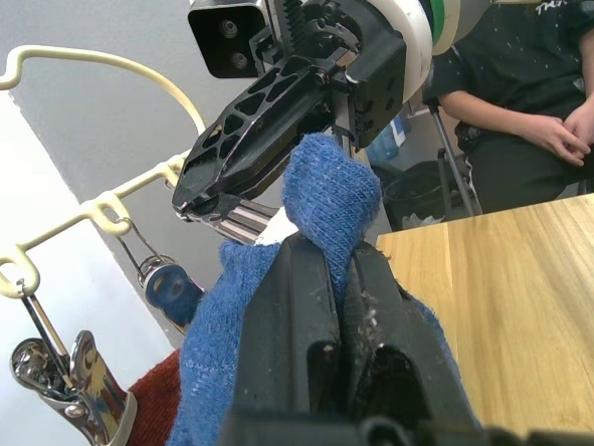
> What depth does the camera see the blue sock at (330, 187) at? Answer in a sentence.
The blue sock at (330, 187) sits about 8.1 centimeters away.
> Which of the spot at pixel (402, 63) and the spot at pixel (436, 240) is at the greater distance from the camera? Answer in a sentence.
The spot at pixel (436, 240), it's more distant.
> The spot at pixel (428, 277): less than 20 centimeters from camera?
No
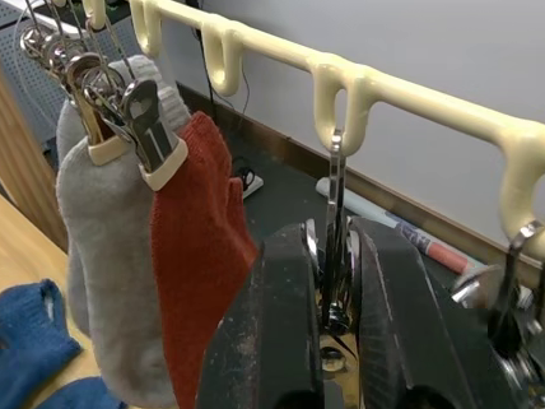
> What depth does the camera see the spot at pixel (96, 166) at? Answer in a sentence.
The spot at pixel (96, 166) sits about 18.0 centimeters away.
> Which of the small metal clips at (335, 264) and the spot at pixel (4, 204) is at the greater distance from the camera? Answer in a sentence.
The spot at pixel (4, 204), it's more distant.
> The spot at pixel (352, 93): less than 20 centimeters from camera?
Yes
